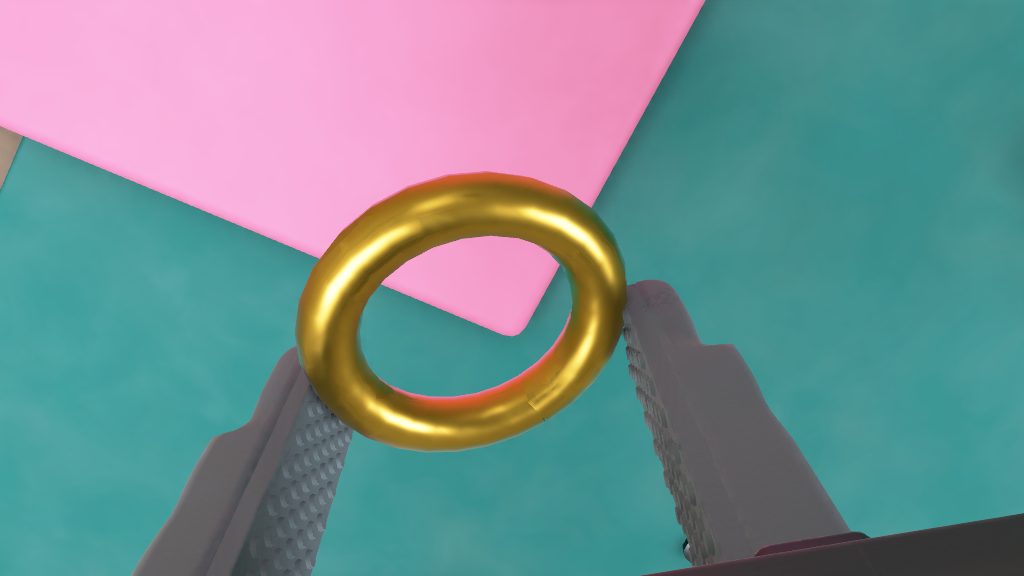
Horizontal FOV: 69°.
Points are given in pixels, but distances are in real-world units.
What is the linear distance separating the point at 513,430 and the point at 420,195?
2.19 inches

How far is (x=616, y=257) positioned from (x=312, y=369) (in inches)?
2.22

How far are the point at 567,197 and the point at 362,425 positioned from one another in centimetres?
5.6

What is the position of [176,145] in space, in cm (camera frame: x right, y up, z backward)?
(-10.7, 4.6, -23.7)

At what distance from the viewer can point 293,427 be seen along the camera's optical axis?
122 millimetres

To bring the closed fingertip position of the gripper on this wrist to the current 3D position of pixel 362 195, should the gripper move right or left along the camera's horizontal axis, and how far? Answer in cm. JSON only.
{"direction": "left", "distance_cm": 4.4}

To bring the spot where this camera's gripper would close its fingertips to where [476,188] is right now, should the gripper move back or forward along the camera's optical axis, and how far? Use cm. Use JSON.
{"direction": "back", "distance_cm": 3.5}

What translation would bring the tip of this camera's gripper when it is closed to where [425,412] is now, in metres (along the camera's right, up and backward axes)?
(-0.011, -0.010, 0.008)

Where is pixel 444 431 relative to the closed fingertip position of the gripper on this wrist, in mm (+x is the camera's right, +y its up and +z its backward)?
(-7, -14, 7)

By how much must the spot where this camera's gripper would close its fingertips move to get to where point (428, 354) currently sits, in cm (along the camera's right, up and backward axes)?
(-2.6, -1.2, -13.5)

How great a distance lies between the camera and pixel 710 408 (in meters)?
0.103

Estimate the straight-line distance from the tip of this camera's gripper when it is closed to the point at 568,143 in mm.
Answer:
109

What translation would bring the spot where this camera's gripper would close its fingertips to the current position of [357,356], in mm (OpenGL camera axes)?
(-21, 2, 21)

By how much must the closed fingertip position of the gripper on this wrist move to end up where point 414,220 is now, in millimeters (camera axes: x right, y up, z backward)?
(-9, 24, 36)

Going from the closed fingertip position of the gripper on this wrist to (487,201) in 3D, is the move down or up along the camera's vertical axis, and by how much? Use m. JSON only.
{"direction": "up", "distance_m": 0.027}

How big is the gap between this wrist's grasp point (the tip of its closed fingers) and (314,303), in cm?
4.2

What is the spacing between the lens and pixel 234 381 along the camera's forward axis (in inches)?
11.44

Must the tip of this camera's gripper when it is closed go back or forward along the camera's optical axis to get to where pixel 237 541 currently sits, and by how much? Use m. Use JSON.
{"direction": "back", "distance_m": 0.054}

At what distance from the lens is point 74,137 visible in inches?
9.28

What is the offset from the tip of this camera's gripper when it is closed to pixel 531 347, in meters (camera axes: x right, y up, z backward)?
(0.014, -0.009, -0.135)
